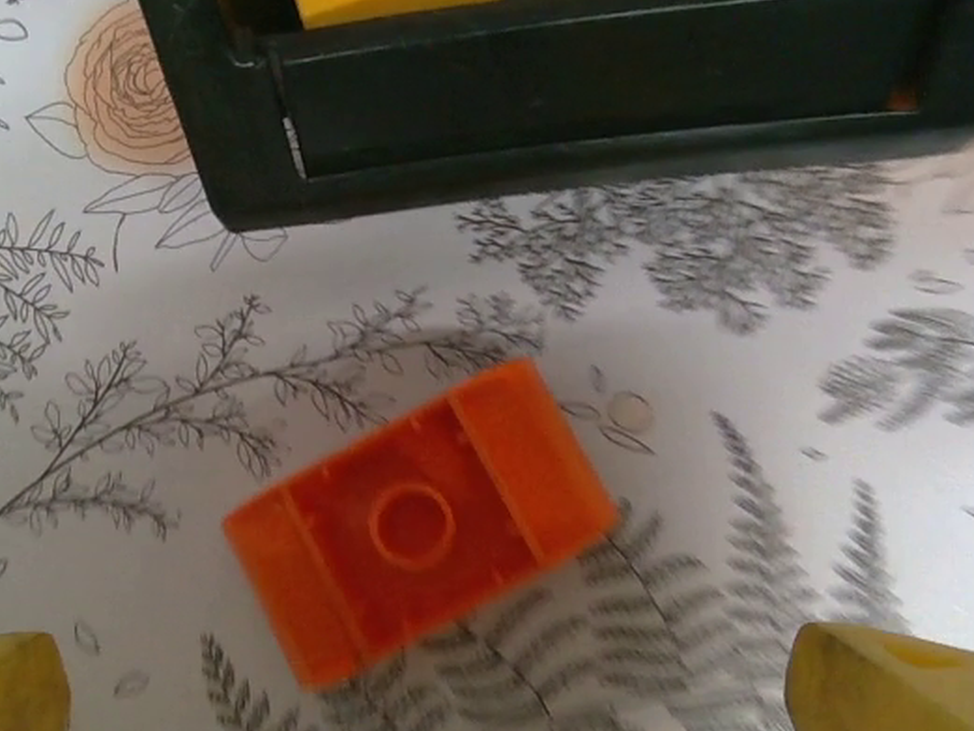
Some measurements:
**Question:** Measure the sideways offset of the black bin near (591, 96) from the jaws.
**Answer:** Right: 24 mm

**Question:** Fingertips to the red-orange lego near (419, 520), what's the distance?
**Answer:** About 26 mm

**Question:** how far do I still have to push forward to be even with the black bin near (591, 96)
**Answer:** About 44 mm

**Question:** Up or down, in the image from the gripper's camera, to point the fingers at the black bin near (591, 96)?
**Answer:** Up

